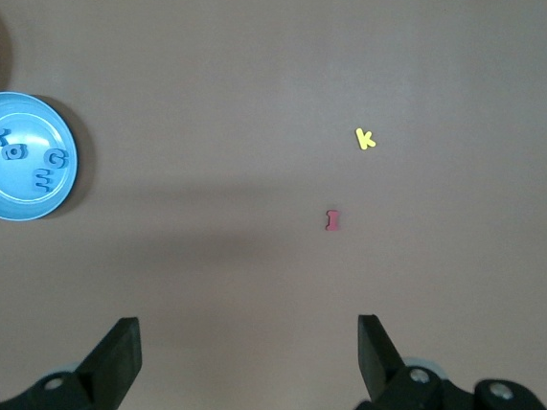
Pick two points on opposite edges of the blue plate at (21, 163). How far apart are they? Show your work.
Actual size ≈ 19.4 cm
Edges: (21, 94), (21, 219)
Apparent size = 219 - 94 = 125 px
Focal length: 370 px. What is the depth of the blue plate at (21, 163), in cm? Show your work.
Depth = focal length * actual size / apparent size = 370 * 19.4 / 125 = 57.4 cm
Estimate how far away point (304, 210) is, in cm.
58.1
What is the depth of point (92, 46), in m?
0.564
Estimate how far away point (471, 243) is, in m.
0.579
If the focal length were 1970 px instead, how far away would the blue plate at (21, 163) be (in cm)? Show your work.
Depth = focal length * actual size / apparent size = 1970 * 19.4 / 125 = 305.7 cm
